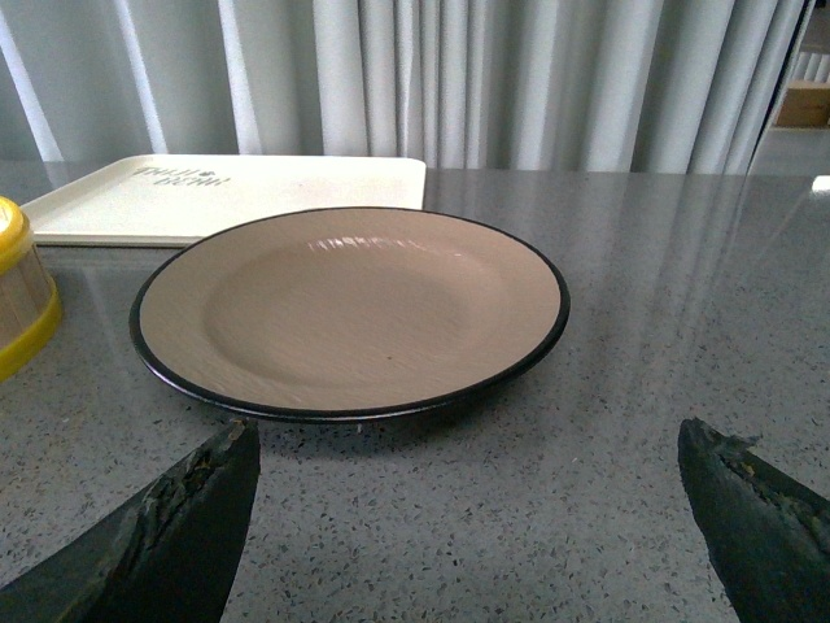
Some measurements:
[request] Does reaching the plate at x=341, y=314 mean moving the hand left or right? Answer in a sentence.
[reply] Relative to my fingers, the plate at x=341, y=314 is on my left.
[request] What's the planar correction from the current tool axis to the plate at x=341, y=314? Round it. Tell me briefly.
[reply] The gripper should go 0.05 m left and 0.09 m down.
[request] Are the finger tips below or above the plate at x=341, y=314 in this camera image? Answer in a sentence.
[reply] In the camera image, the finger tips are below the plate at x=341, y=314.
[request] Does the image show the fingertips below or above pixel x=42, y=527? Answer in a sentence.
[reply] The fingertips appear above pixel x=42, y=527 in the image.
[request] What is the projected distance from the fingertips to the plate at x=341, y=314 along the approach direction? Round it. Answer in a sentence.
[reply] Only counting the approach direction, the plate at x=341, y=314 is forward of the fingertip plane by 0.20 m.
